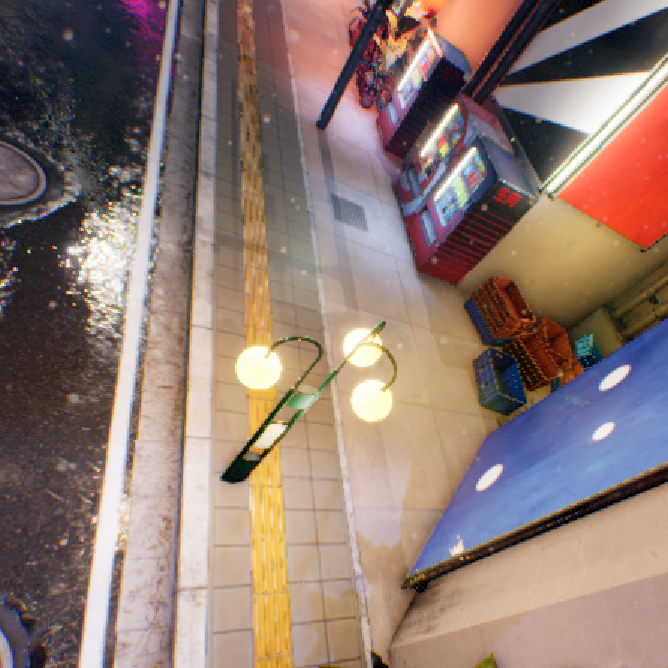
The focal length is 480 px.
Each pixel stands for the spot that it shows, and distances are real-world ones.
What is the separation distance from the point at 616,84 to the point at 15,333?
7662mm

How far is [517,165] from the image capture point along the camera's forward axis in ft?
26.1

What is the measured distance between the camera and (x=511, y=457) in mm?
5015

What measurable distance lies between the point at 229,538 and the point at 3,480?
71.3 inches

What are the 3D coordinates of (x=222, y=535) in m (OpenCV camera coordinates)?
(-0.98, 1.82, 4.25)

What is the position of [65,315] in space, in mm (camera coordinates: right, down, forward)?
(-2631, -143, 5166)

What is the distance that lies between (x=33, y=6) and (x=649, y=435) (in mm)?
9709

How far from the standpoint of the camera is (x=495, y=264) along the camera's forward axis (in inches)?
332

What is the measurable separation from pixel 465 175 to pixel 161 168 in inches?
183

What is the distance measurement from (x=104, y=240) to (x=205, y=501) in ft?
11.0

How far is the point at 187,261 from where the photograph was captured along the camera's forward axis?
637 centimetres

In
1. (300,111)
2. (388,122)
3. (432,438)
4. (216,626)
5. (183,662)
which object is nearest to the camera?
(183,662)

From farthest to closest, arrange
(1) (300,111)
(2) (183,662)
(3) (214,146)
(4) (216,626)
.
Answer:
(1) (300,111) > (3) (214,146) > (4) (216,626) > (2) (183,662)

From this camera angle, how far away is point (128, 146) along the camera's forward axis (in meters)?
7.18

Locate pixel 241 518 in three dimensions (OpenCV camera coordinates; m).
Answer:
(-0.84, 1.74, 4.42)

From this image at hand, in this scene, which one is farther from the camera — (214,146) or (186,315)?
(214,146)

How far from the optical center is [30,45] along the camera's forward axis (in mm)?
7462

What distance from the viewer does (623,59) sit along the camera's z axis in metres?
6.43

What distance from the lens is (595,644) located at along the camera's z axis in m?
2.55

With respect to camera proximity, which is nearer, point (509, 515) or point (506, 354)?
point (509, 515)

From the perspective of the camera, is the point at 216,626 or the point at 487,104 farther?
the point at 487,104

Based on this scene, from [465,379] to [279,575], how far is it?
4.29 meters

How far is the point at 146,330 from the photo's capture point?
548 centimetres
